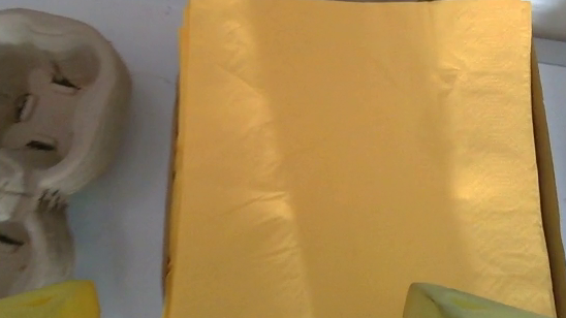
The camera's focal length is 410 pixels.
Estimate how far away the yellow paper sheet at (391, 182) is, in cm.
22.9
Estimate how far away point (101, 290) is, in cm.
27.4
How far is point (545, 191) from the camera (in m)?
0.222
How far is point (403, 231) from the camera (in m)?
0.224
